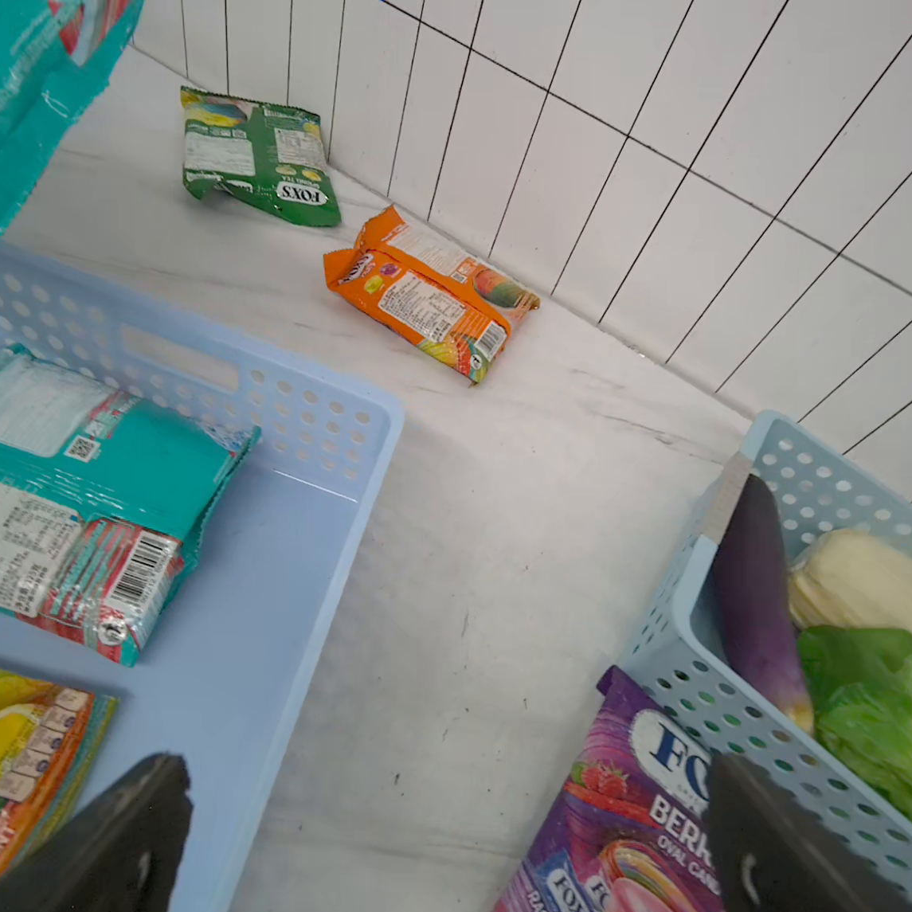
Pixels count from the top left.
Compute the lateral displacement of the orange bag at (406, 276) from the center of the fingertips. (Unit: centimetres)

left: 3.6

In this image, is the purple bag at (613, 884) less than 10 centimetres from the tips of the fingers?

No

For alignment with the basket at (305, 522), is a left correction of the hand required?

Yes

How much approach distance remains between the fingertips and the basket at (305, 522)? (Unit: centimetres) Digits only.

21.4

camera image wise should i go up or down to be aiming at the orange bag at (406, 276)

up

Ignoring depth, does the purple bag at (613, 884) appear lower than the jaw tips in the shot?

Yes

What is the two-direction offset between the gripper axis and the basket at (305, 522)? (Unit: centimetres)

left: 8.7, down: 7.8

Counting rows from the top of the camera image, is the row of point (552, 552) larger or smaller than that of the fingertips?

Smaller

